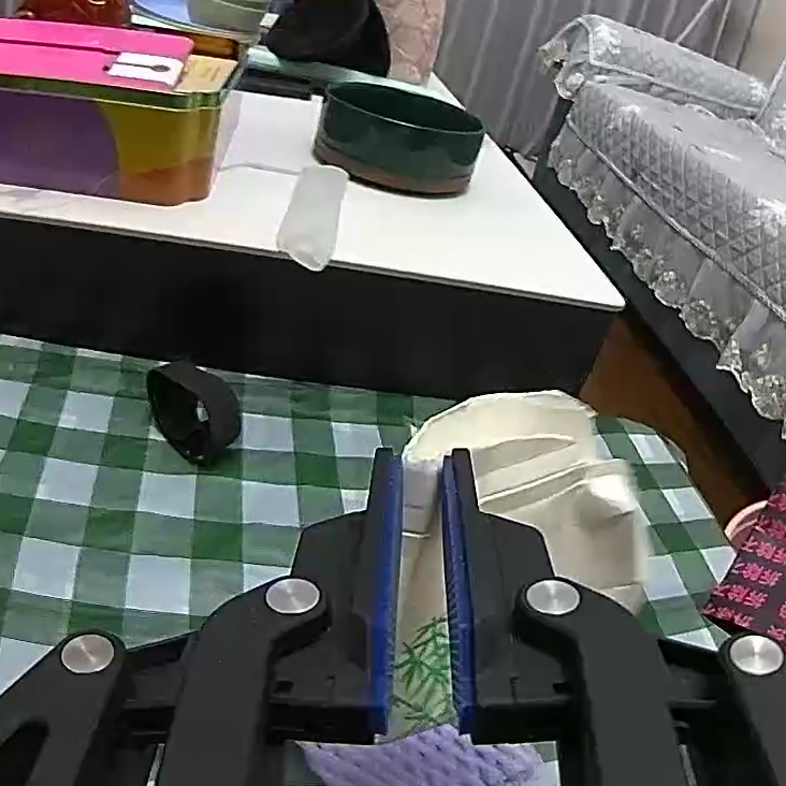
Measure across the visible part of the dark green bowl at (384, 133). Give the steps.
Physical span: about 13.4 cm
Edge pixels: (320, 120), (478, 155)
Span in the image = sqrt((478 - 320)^2 + (155 - 120)^2) = 162 px
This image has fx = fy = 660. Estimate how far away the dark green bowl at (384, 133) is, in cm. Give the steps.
Distance = focal length * physical span / span in the image = 660 * 13.4 / 162 = 54.6 cm
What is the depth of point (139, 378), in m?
0.402
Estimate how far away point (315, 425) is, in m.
0.421
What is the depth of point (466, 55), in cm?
220.9
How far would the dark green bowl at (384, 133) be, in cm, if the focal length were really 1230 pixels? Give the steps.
Distance = focal length * physical span / span in the image = 1230 * 13.4 / 162 = 101.7 cm
